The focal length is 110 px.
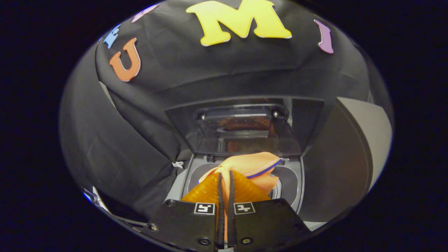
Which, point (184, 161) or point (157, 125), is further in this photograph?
point (184, 161)

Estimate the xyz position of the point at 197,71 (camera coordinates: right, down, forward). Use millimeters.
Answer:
(-126, -275, 416)

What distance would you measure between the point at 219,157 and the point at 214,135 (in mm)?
106

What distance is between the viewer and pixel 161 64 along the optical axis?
1.220 ft

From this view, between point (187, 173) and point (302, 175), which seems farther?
point (187, 173)

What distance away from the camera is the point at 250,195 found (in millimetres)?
83

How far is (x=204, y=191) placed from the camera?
0.089 metres

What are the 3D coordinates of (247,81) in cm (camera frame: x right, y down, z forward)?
(8.9, -22.9, 44.7)

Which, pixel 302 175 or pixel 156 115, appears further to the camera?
pixel 156 115

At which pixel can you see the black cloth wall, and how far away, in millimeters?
[140, 140], 695 millimeters

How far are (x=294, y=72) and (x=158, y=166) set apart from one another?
4.190ft

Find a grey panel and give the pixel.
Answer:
(364, 140)

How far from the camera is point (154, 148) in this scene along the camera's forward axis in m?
0.826

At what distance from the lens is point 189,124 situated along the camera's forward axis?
0.822ft

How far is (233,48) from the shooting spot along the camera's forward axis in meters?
0.331

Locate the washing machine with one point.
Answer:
(297,189)

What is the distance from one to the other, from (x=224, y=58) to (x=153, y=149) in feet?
3.087

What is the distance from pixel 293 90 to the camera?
0.457 m

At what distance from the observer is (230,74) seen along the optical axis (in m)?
0.428

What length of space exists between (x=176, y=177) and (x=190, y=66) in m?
1.123
